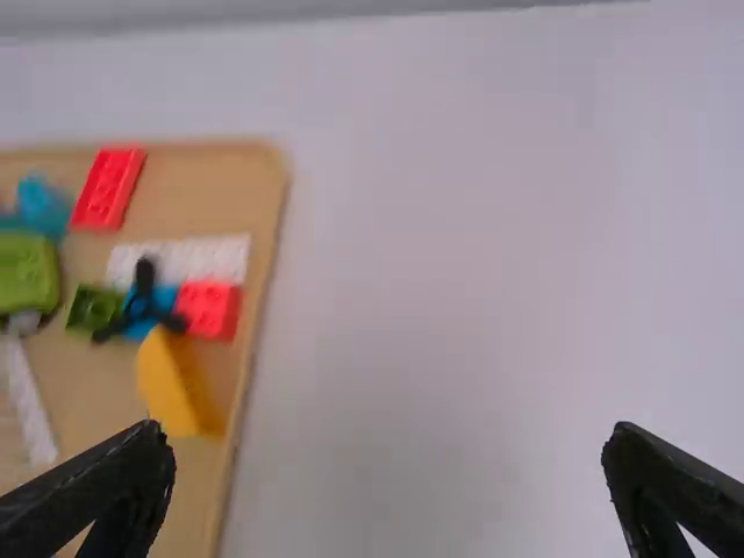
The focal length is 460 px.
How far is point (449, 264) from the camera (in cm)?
26.5
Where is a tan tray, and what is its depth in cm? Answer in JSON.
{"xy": [238, 187], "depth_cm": 30.4}
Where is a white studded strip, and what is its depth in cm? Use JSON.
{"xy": [199, 259], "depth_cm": 27.8}
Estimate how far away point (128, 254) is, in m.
0.287
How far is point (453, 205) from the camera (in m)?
0.277
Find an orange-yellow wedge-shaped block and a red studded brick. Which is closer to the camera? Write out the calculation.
Orange-yellow wedge-shaped block: pixel (180, 385), depth: about 22.8 cm
Red studded brick: pixel (108, 190), depth: about 30.6 cm
Depths: 22.8 < 30.6
Closer: orange-yellow wedge-shaped block
